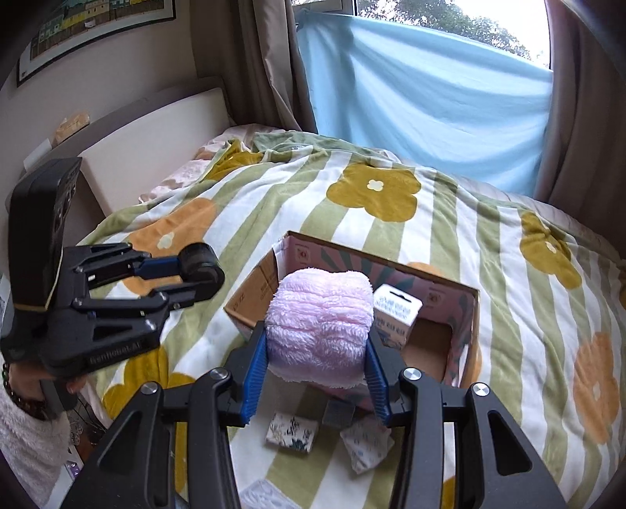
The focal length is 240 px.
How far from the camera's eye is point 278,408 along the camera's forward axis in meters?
0.30

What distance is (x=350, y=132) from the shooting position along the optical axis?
0.98m

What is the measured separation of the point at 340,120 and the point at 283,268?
903 millimetres

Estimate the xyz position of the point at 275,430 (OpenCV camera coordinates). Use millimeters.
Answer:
(-50, 219, 266)

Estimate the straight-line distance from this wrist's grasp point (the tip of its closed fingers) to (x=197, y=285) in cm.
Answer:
9.4

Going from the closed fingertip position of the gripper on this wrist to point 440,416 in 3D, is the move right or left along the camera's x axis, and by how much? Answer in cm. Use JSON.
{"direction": "right", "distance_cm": 3.6}

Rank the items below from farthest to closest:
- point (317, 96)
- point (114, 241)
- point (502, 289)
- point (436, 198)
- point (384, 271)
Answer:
point (317, 96), point (436, 198), point (114, 241), point (502, 289), point (384, 271)

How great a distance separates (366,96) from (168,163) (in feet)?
2.78

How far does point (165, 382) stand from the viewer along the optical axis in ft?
1.05

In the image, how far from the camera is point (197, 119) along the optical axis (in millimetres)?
737

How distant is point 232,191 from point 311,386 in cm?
48.0

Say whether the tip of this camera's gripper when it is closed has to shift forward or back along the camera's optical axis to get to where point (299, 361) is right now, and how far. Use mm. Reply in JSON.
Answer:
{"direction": "back", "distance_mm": 26}

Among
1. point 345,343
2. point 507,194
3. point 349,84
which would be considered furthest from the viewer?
point 349,84

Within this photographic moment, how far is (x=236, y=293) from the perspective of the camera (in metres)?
0.32

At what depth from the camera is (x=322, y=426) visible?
0.28m

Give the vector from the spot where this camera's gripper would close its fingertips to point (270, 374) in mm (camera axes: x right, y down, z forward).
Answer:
(-65, 125, 206)

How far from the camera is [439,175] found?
62.5 centimetres

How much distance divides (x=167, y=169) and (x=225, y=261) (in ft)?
1.72

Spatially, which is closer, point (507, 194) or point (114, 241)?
point (114, 241)

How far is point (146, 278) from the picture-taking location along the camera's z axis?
6.33 inches

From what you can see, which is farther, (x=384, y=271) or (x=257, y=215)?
(x=257, y=215)

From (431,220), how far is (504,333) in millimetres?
319

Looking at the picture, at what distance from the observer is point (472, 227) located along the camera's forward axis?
521 millimetres

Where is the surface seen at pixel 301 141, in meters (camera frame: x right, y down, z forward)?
(-0.041, -0.445, 0.768)

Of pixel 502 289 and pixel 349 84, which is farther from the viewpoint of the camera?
pixel 349 84

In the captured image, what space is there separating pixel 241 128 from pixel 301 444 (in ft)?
3.47

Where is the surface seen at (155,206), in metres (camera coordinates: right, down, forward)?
(-0.439, -0.170, 0.553)
